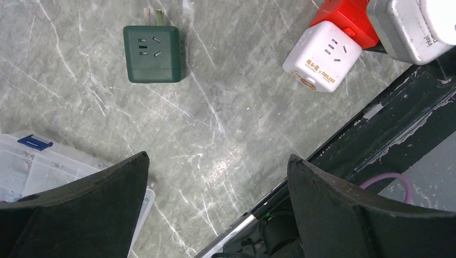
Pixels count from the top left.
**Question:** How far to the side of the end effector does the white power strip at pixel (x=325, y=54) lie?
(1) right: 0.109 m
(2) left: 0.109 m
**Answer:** (1) right: 0.109 m

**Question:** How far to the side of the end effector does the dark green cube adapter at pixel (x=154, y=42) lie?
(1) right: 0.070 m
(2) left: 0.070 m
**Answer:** (2) left: 0.070 m

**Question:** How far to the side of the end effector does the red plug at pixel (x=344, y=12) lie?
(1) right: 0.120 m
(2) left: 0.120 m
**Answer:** (1) right: 0.120 m

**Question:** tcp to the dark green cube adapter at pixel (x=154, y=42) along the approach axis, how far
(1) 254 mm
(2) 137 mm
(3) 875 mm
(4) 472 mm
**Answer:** (2) 137 mm

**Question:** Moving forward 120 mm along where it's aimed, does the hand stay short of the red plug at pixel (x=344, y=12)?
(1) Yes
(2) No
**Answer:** (1) Yes

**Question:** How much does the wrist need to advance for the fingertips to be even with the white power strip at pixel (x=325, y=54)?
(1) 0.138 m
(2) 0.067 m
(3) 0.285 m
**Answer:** (1) 0.138 m

